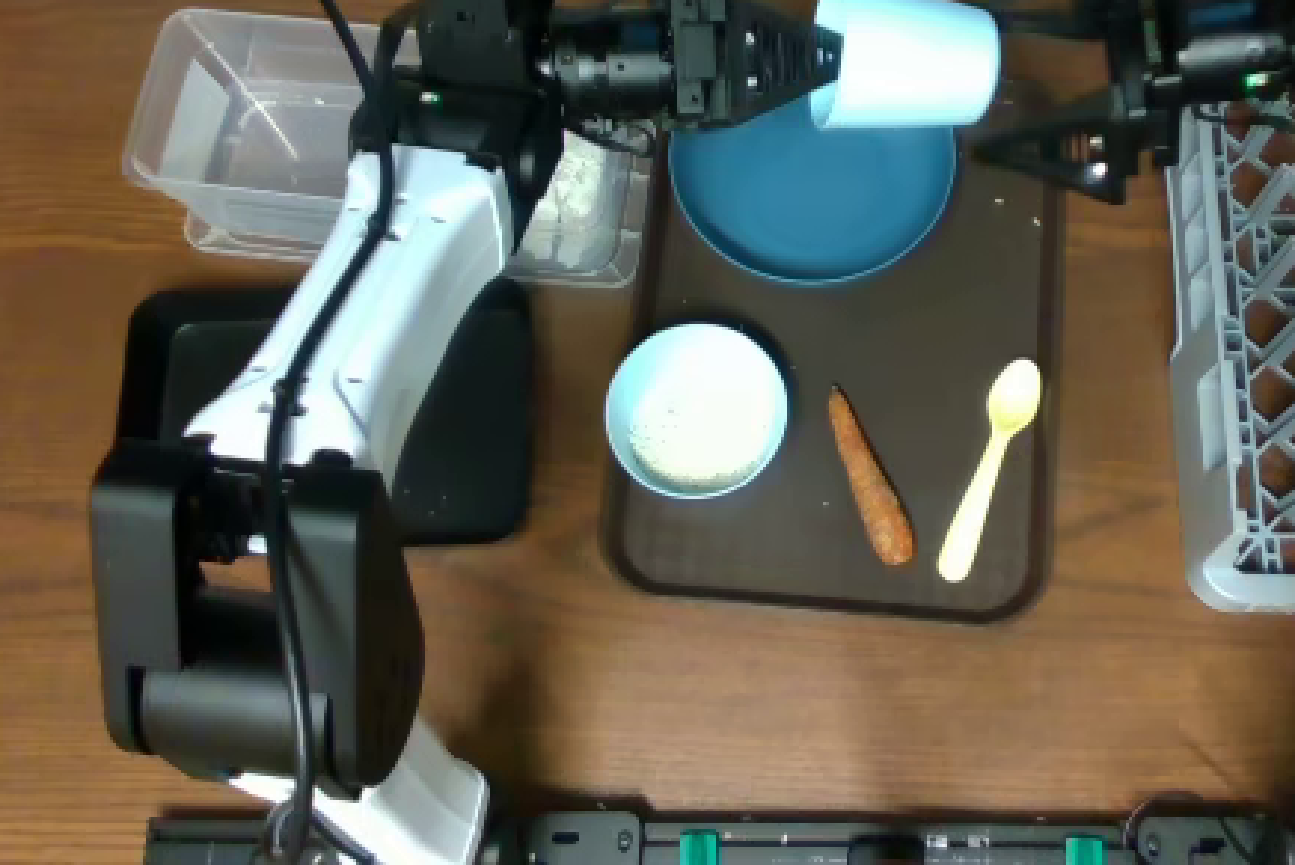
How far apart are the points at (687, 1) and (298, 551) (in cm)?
32.3
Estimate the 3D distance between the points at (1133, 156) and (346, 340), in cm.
37.0
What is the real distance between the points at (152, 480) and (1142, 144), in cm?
44.5
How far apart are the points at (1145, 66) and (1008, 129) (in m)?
0.07
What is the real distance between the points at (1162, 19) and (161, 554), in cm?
49.5
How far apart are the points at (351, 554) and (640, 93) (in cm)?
30.8
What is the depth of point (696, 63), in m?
0.69
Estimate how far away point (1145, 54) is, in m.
0.65
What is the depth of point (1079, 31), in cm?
74.5
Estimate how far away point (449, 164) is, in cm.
57.7
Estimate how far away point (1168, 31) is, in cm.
65.3
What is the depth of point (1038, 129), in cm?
65.8
